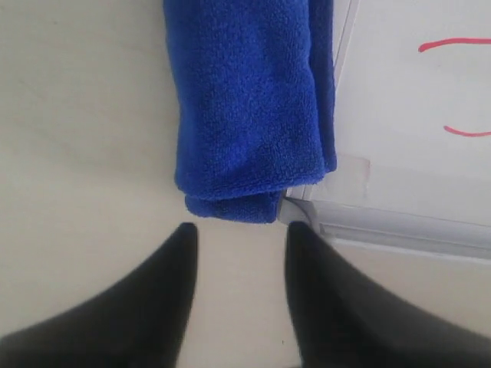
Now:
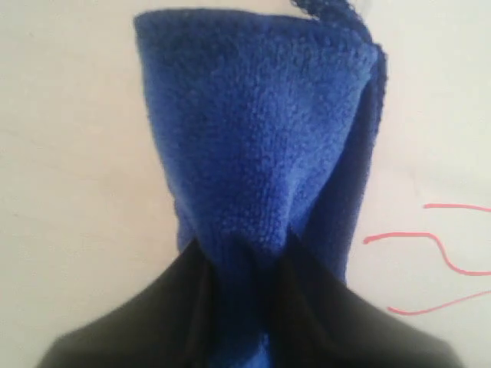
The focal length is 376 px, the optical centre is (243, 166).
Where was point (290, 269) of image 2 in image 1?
on the gripper
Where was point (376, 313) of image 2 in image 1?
on the gripper
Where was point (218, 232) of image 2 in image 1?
moved
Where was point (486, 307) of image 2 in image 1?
out of view
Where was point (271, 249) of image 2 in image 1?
on the gripper
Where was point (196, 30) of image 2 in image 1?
out of view
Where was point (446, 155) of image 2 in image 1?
out of view
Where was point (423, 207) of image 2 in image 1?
out of view
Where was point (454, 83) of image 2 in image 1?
out of view
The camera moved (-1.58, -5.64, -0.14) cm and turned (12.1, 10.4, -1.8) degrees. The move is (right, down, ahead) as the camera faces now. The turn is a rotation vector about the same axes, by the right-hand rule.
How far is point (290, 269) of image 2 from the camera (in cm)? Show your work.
Match in image 1: it moves with the camera, so can't triangulate
Depth by eye ≈ 8.6 cm
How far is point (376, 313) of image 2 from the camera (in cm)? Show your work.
Match in image 1: it moves with the camera, so can't triangulate
Depth by eye ≈ 6.9 cm
